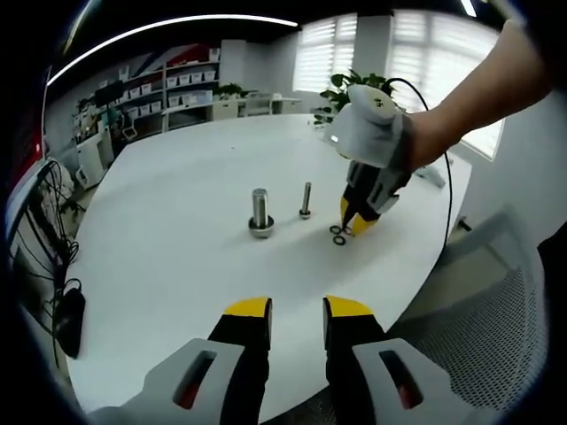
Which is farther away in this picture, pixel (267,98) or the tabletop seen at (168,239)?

pixel (267,98)

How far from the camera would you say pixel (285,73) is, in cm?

349

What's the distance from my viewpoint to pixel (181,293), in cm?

18

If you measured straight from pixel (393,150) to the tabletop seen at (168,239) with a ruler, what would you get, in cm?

31

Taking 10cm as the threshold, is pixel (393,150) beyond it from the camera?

Yes.

